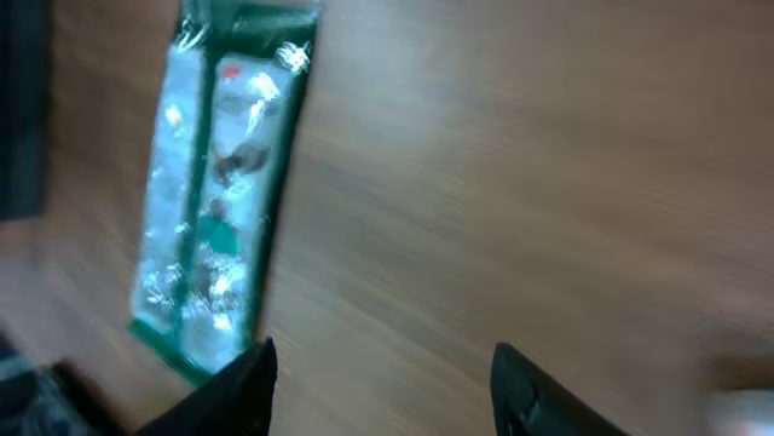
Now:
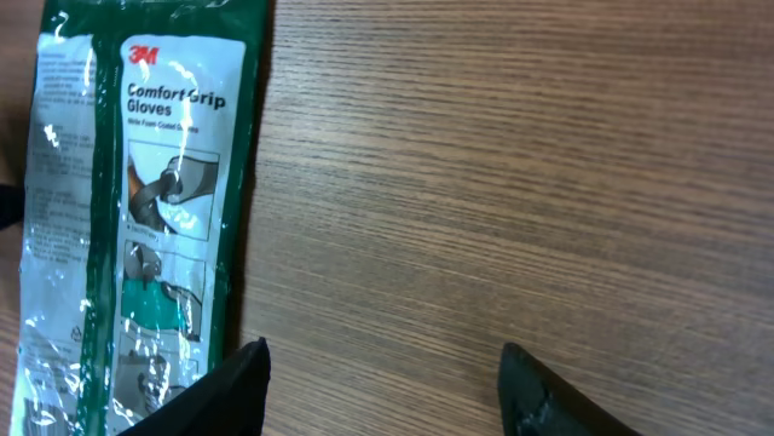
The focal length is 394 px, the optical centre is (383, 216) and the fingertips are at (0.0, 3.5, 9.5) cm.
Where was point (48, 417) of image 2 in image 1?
[155, 296]
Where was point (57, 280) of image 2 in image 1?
[166, 210]
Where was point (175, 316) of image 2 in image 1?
[232, 245]
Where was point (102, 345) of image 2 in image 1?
[189, 254]
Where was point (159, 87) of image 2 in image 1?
[236, 97]
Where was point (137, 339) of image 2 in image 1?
[210, 256]
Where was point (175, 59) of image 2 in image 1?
[248, 79]
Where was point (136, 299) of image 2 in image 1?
[210, 231]
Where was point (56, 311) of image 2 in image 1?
[163, 230]
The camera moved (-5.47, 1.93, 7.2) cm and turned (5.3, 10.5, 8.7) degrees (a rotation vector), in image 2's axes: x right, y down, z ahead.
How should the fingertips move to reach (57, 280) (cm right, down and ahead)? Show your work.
Match in image 1: (166, 210)
Lens distortion: small, but the parallax is too slight for a reliable depth
Estimated depth ≈ 20.4 cm
Right of the camera ≈ -17.1 cm
Down from the camera ≈ 3.3 cm
Offset = (right, down, depth) - fingertips = (-17.1, 3.3, 20.4) - (0.0, 3.5, 9.5) = (-17.1, -0.2, 10.9) cm
Between the fingers? no
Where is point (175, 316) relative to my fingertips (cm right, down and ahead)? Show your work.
Match in image 1: (232, 245)
Lens distortion: small
Corrected for the turn = (232, 245) rotated by (-5.3, -10.5, -8.7) degrees = (149, 317)
Disparity in x = 149 - 175 = -26 px
Pixels from centre = 149 - 383 = -234 px
Depth = (focal length · move right - pixels from centre · move ahead) / disparity = (394 · (-5.47) - (-234) · 7.2) / (-26) = (-2155.18 - (-1684.8)) / (-26) = -470.38 / (-26) = 18.1 cm
Right of the camera = (x - centre x) · depth / focal length = (175 - 383) · 18.1 / 394 = -9.6 cm
Down from the camera = (y - centre y) · depth / focal length = (316 - 216) · 18.1 / 394 = 4.6 cm
Offset = (right, down, depth) - fingertips = (-9.6, 4.6, 18.1) - (0.0, 3.5, 9.5) = (-9.6, 1.1, 8.6) cm
Between the fingers? no
